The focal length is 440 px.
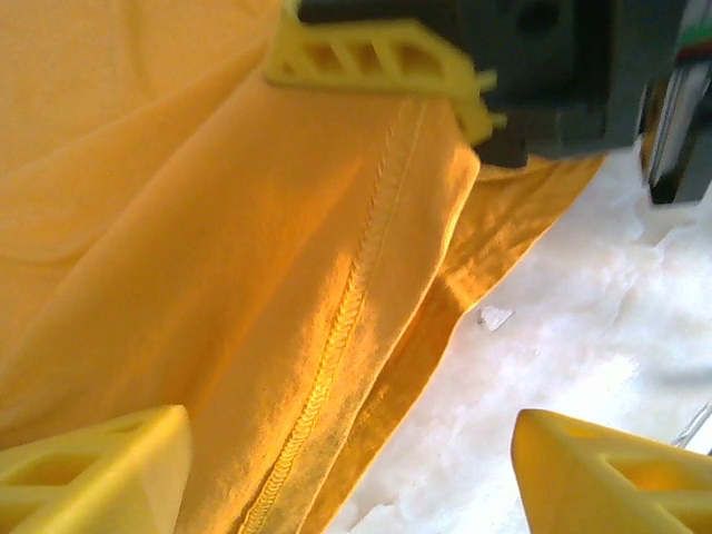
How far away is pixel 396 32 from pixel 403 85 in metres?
0.01

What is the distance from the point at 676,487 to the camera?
0.07m

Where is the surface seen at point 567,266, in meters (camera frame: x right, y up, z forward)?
(0.116, 0.002, 0.230)

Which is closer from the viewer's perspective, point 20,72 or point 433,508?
point 433,508

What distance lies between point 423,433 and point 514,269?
0.316 ft

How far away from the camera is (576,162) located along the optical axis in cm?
24.3

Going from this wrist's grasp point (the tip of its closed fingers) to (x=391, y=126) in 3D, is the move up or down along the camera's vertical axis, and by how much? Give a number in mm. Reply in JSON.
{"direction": "up", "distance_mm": 67}

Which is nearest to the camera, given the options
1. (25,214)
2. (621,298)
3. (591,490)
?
(591,490)

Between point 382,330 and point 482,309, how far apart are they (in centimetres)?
12.4

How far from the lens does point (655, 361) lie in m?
0.21

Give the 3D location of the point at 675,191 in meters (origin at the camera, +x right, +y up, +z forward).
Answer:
(0.079, 0.019, 0.105)

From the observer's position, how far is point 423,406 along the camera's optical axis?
214 mm

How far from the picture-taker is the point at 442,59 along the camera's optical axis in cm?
8.1

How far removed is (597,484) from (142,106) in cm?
29.0

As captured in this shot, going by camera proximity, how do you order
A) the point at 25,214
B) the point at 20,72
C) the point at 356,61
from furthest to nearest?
the point at 20,72, the point at 25,214, the point at 356,61

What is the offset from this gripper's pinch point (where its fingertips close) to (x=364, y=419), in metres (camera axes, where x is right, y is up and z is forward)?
(0.007, -0.039, 0.120)

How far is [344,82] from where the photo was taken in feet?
0.33

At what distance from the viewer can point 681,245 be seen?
0.755 ft

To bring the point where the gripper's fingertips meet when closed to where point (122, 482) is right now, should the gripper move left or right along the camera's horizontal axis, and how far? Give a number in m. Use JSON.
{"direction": "left", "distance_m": 0.036}

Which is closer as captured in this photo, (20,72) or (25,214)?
(25,214)

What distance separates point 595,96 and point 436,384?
16.5 cm

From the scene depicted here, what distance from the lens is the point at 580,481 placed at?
6.9cm

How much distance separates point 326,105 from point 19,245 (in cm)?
22.8

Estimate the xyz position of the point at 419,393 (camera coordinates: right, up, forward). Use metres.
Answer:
(0.035, -0.060, 0.216)

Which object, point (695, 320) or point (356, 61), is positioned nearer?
point (356, 61)

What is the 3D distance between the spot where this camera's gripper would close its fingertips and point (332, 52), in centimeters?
8.2

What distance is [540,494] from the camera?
8.2cm
